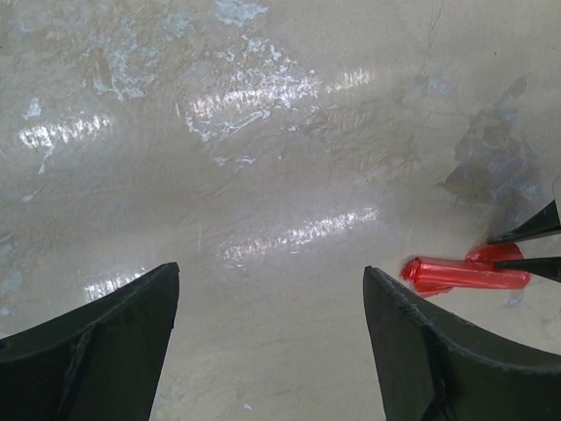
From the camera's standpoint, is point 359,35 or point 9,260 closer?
point 9,260

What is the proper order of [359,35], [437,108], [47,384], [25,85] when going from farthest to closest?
[437,108] → [359,35] → [25,85] → [47,384]

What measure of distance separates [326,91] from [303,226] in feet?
0.316

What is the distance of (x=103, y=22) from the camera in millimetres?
222

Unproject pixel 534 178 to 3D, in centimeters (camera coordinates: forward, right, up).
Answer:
(32.7, 22.5, 2.9)

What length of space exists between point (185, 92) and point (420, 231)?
0.675 ft

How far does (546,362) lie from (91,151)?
24.0 centimetres

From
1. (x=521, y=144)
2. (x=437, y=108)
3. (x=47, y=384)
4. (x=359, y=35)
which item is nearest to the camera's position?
(x=47, y=384)

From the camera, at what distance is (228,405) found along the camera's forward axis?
284 millimetres

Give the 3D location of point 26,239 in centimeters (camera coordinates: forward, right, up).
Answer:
(23.0, -15.2, -1.8)

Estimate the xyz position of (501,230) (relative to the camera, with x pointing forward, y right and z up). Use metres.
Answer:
(0.327, 0.195, -0.017)

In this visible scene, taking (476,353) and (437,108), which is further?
(437,108)

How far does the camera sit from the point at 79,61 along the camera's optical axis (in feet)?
0.728

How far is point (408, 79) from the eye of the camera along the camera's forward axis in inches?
11.00

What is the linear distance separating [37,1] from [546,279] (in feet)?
1.482

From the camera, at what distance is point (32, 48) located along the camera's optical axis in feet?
0.705

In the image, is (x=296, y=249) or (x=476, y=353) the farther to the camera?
(x=296, y=249)

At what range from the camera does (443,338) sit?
7.9cm

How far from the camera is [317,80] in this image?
0.261 meters

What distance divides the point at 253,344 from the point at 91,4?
0.242 meters

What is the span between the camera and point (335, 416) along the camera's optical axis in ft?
1.024

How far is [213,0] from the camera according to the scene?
235 mm

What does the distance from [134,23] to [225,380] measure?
9.69 inches
